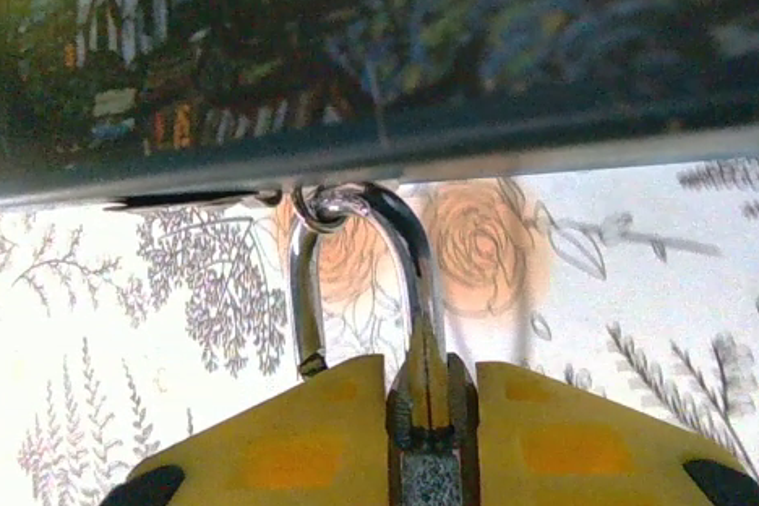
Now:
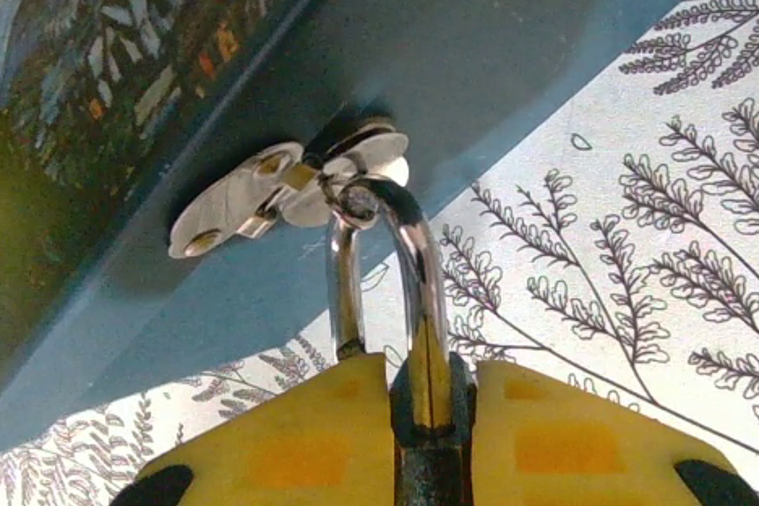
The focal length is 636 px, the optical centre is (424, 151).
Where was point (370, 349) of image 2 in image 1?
hidden
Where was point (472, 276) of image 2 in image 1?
hidden
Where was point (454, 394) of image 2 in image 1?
on the gripper
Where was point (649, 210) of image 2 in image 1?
out of view
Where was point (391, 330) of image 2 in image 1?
hidden
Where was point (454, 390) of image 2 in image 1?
on the gripper
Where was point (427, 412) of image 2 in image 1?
moved
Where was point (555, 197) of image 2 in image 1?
[725, 371]
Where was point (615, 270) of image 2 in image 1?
out of view
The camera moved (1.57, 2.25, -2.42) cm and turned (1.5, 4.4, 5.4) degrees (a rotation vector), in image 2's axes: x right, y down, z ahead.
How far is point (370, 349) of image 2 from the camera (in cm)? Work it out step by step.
Same point in image 1: hidden, so can't triangulate
Depth ≈ 14.6 cm
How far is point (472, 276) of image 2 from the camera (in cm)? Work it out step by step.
Same point in image 1: hidden, so can't triangulate
Depth ≈ 13.0 cm
